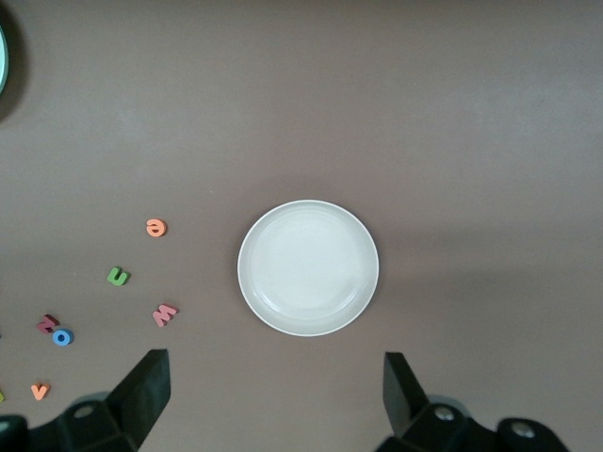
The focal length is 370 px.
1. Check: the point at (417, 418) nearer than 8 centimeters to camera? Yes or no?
no
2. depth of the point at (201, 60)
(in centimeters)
Its depth is about 48.9 centimeters.
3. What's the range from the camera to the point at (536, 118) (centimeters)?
Looks like 50.5 centimeters.
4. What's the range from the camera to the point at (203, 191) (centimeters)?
51.7 centimeters or so.
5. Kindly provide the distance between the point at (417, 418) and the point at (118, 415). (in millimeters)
About 91 millimeters.
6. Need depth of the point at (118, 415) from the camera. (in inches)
That's 4.4 inches.
